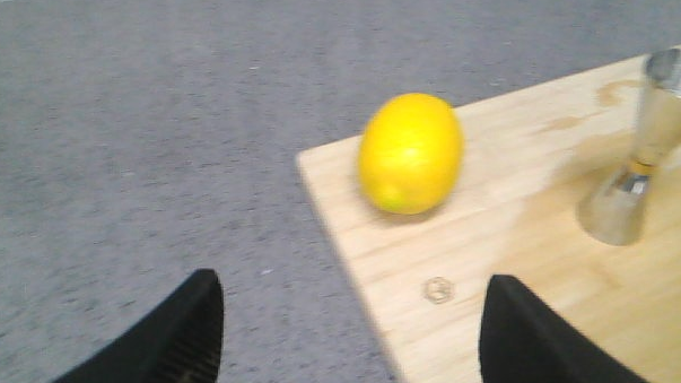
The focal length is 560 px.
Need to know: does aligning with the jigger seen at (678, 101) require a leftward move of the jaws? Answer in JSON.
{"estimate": false}
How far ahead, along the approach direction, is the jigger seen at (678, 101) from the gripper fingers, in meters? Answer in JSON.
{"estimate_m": 0.165}
